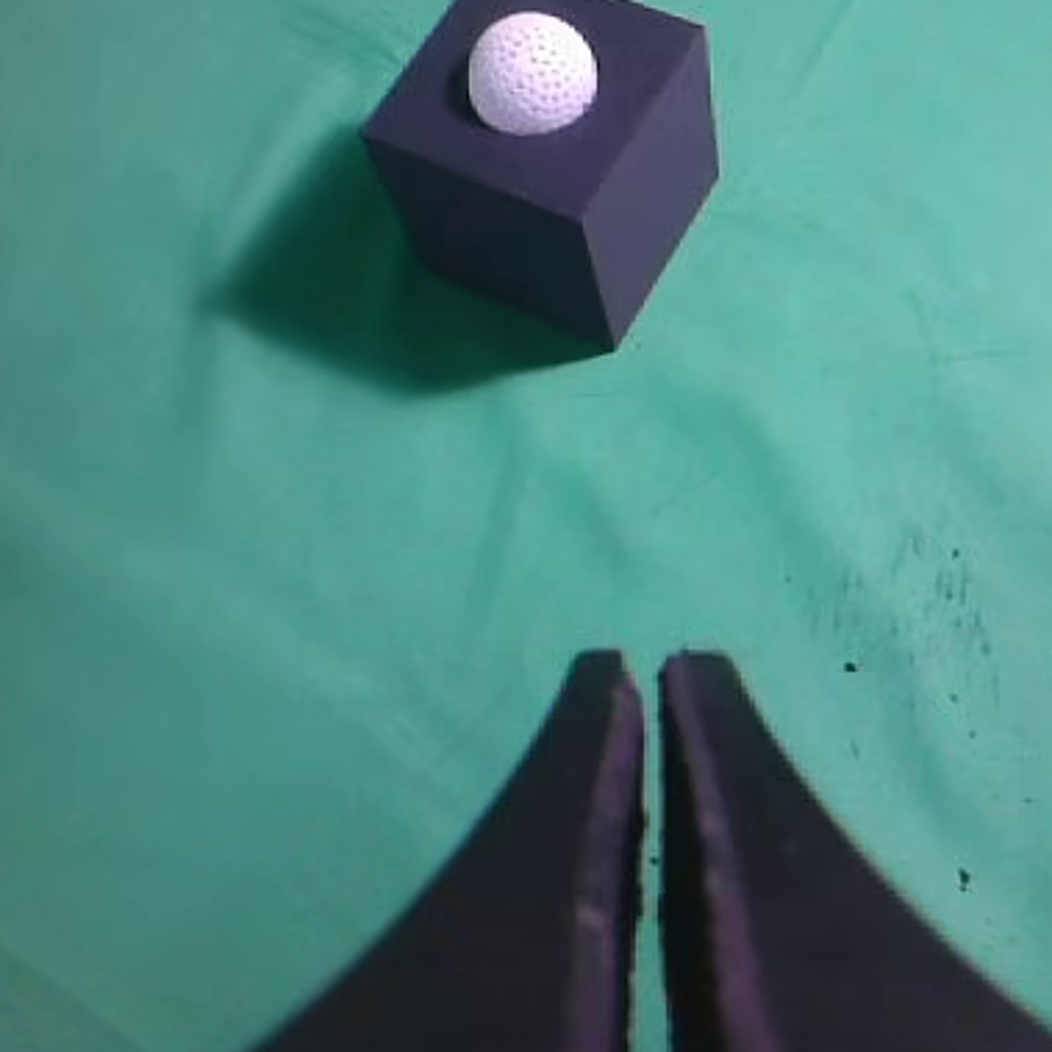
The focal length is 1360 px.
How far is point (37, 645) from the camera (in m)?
0.44
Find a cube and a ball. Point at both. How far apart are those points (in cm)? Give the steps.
Cube: at (548, 184), depth ≈ 39.9 cm
Ball: at (531, 73), depth ≈ 40.6 cm
Difference in the image plane ≈ 3.4 cm
Depth difference = 40.6 − 39.9 = 0.7 cm
Total distance = √(difference in the image plane² + depth difference²) = √(3.4² + 0.7²) = 3.5 cm
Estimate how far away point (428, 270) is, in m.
0.49
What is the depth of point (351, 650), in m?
0.42
